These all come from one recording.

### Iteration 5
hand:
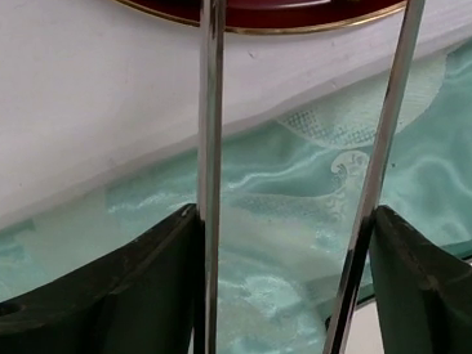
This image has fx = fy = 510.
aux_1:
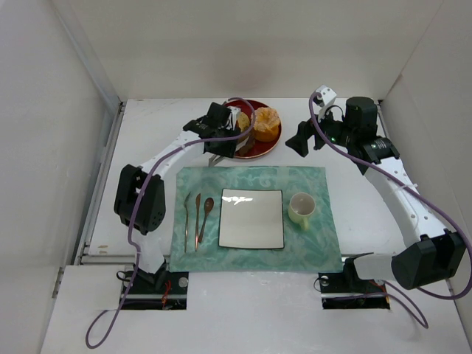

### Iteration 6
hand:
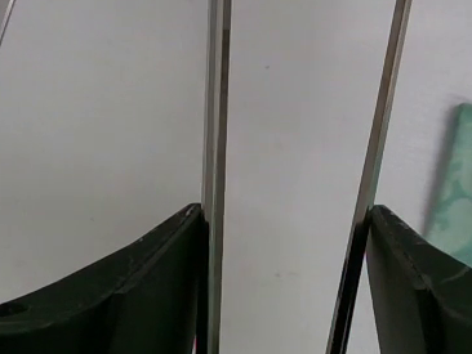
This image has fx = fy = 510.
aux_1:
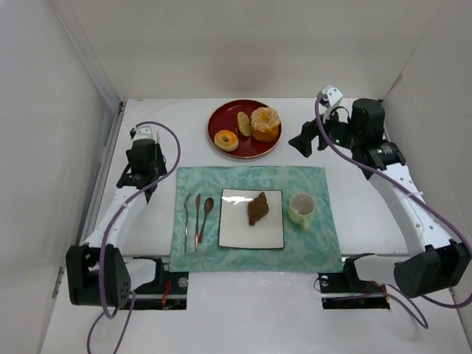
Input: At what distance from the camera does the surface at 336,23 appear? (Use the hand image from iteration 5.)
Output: 8 inches
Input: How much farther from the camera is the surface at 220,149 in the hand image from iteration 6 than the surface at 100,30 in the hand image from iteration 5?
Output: 2 inches
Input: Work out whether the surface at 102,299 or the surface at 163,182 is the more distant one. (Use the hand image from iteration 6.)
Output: the surface at 163,182
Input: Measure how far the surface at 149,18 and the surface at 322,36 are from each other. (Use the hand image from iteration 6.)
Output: 4 inches
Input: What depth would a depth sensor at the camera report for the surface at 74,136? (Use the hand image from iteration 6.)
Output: 12 inches
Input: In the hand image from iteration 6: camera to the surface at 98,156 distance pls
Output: 12 inches
